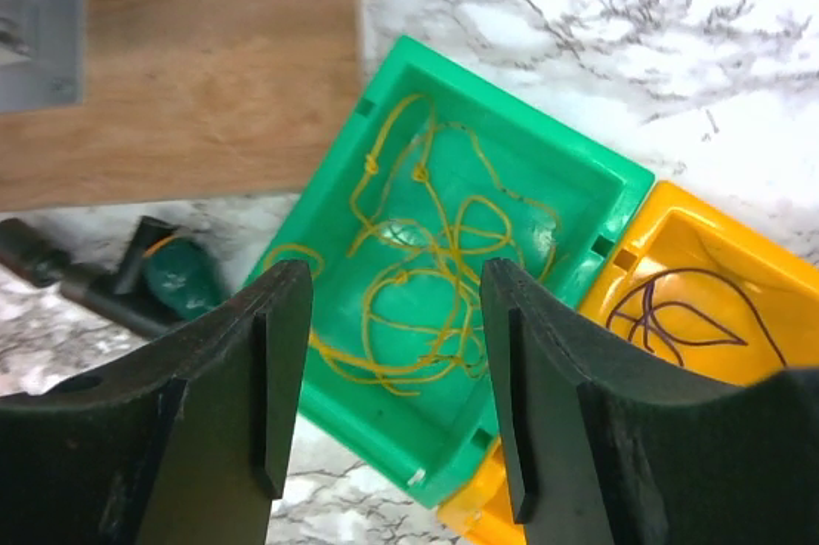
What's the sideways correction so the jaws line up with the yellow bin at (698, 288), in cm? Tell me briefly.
About 14.6 centimeters right.

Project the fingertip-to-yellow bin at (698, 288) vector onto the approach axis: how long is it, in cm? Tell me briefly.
Still 6.7 centimeters.

